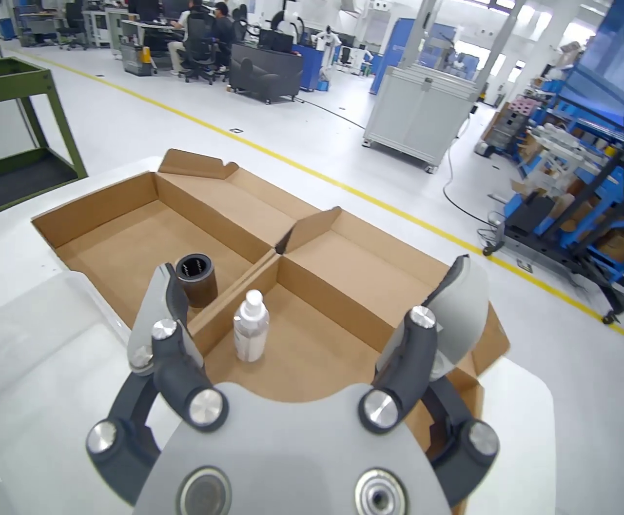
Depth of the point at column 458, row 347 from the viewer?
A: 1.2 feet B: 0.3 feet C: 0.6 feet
B: 0.3 feet
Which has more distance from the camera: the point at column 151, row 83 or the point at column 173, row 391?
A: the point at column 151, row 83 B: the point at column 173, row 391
A: the point at column 151, row 83
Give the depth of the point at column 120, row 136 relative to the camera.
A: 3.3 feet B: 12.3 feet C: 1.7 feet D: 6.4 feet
D: 6.4 feet
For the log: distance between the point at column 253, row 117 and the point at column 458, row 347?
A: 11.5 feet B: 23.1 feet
A: 11.5 feet
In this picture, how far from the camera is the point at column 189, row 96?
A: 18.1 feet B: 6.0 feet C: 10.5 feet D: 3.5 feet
C: 10.5 feet
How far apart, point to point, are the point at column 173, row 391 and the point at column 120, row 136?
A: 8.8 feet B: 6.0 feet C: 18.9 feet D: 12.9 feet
A: 8.8 feet
